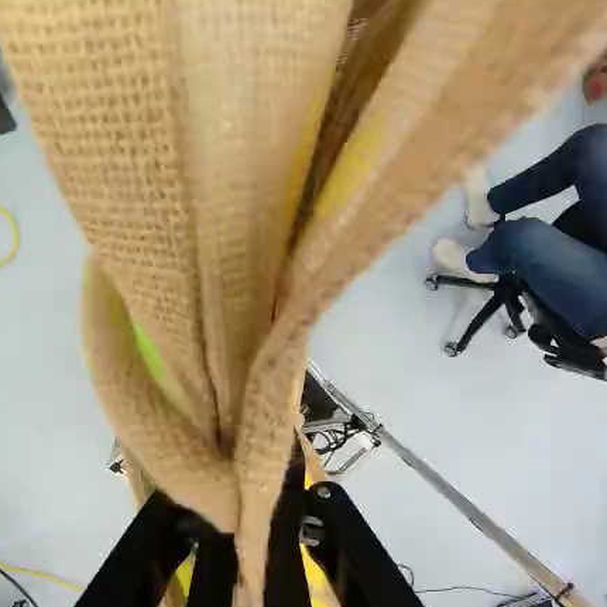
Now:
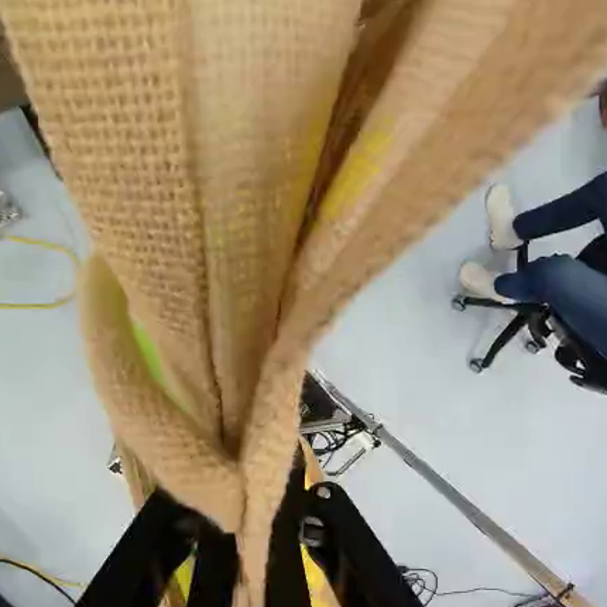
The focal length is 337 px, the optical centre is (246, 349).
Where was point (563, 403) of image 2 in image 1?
[546, 393]
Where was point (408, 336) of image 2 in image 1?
[378, 316]
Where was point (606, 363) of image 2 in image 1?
[582, 340]
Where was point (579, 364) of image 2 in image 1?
[553, 343]
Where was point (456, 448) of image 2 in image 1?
[431, 437]
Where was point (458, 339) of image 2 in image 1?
[431, 322]
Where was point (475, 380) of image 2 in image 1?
[450, 364]
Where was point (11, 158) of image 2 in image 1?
out of view
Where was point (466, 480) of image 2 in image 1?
[441, 472]
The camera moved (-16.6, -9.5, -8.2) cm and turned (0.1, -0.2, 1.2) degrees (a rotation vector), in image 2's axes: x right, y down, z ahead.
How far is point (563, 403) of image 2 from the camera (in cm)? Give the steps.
Match in image 1: (546, 393)
Lens distortion: too large to triangulate
Depth by eye ≈ 188.6 cm
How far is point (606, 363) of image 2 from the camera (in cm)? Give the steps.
Match in image 1: (582, 340)
Lens distortion: too large to triangulate
Depth by eye ≈ 105.5 cm
